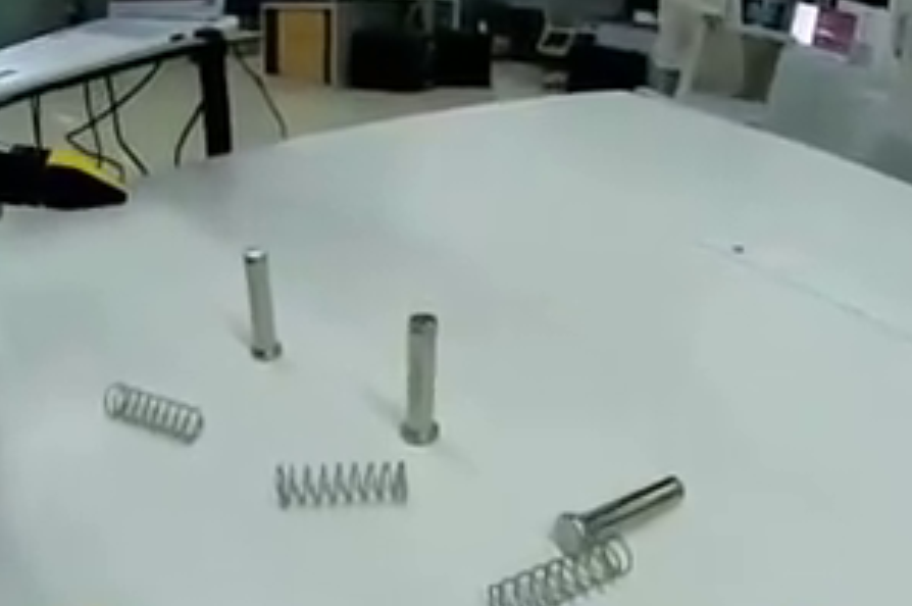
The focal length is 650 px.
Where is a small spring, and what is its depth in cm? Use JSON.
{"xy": [322, 485], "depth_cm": 25.4}
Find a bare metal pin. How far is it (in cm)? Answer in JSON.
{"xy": [267, 347], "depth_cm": 33.4}
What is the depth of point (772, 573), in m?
0.219
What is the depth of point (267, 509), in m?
0.247
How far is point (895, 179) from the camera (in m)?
0.881
